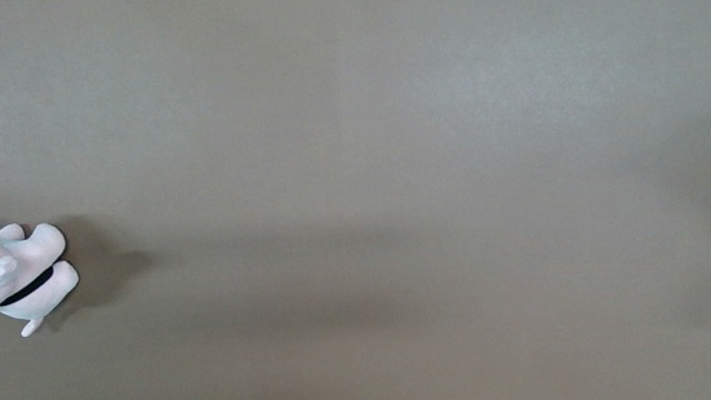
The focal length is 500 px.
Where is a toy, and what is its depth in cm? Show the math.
Location: (34, 283)
Edges: (38, 225), (38, 327)
Apparent span = 327 - 225 = 102 px
Real span ≈ 13.7 cm
Depth = focal length * real span / apparent span = 500 * 13.7 / 102 = 67.2 cm
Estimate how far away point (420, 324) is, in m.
0.658
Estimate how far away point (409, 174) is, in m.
0.613
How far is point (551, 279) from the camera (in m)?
0.637
